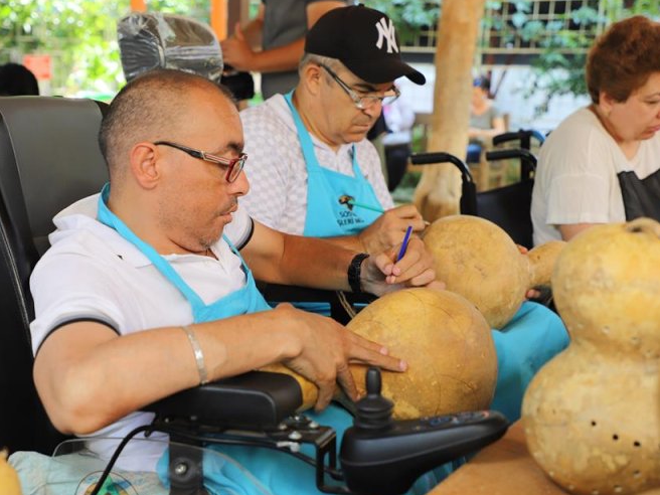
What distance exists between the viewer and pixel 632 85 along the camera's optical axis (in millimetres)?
2989

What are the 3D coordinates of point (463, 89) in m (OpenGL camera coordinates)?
(0.96, 1.14, -6.38)

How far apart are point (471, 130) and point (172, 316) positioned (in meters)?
7.53

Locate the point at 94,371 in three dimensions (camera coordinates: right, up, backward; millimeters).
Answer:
(-335, -177, -1242)

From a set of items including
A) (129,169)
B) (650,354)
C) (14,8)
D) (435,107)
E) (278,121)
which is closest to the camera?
(650,354)

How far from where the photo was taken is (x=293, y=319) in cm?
144

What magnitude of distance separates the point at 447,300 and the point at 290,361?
29 centimetres

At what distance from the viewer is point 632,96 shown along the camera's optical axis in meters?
2.99

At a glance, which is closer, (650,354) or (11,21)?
(650,354)

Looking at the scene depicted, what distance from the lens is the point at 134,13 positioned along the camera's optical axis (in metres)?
2.50

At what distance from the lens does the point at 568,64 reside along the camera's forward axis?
877cm

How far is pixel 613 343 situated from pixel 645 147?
2353 millimetres

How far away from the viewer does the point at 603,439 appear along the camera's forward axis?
99 centimetres

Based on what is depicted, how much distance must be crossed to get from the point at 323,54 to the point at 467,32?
384 centimetres

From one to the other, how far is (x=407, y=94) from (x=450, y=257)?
25.9 ft

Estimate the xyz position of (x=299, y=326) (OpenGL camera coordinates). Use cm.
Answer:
(-5, -13, -143)

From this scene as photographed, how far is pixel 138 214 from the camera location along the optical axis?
1.66 m

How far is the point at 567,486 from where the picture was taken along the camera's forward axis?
1040 millimetres

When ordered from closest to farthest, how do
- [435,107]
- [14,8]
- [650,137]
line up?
[650,137] → [435,107] → [14,8]

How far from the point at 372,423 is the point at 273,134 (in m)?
1.49

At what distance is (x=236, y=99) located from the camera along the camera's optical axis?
3.27 metres

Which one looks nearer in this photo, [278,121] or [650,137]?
[278,121]

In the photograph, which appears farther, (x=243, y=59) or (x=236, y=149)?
(x=243, y=59)
